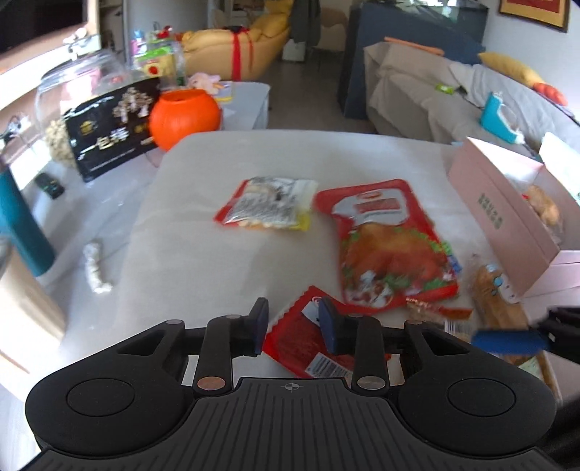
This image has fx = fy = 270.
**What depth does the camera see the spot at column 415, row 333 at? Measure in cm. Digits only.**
7.9

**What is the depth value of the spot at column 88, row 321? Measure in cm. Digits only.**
25.5

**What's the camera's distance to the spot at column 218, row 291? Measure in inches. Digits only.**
7.0

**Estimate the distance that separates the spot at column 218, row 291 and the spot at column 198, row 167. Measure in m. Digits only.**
0.166

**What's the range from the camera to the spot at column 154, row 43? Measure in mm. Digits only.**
2292

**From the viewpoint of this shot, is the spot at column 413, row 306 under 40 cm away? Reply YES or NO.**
YES

